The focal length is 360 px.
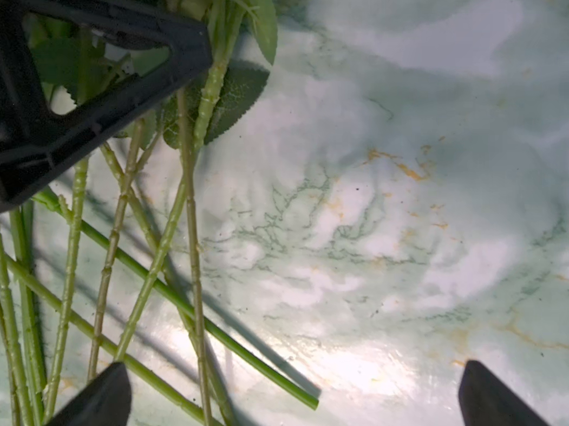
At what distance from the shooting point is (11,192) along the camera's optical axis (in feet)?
0.317

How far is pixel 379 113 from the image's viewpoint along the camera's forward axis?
158 mm

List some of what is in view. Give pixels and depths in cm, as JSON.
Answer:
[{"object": "stems", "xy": [195, 252], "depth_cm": 18.4}]

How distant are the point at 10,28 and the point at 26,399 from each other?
8.09 inches

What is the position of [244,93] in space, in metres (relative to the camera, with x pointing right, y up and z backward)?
(-0.017, 0.050, -0.156)

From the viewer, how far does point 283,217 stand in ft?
0.574

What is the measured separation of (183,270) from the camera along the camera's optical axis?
19.1 cm

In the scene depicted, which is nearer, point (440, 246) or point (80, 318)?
point (440, 246)

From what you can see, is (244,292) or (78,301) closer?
(244,292)

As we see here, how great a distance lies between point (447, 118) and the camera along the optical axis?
153 mm

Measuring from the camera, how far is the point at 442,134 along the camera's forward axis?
6.06 inches

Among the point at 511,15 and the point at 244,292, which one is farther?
the point at 244,292

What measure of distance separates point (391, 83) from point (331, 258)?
79 mm

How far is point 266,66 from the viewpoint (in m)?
0.166

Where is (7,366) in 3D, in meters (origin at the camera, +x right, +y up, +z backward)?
(-0.167, -0.085, -0.228)

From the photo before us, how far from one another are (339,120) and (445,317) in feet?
0.307

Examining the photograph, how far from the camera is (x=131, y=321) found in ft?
0.639

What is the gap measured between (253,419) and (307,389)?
33mm
